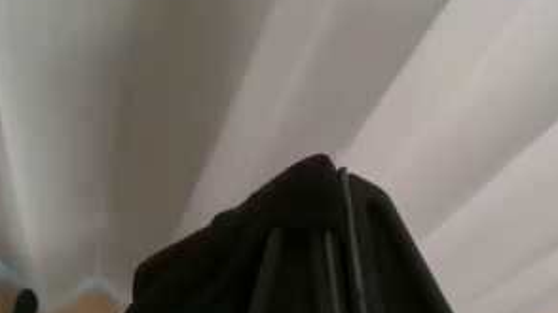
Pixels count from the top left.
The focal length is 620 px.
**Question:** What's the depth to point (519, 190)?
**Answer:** ~81.7 cm.

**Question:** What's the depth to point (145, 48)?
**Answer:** ~69.5 cm.

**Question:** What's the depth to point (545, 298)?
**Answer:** ~112.5 cm.

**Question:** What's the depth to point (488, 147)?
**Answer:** ~74.5 cm.

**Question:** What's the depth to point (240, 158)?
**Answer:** ~80.6 cm.

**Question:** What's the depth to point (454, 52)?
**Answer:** ~62.1 cm.

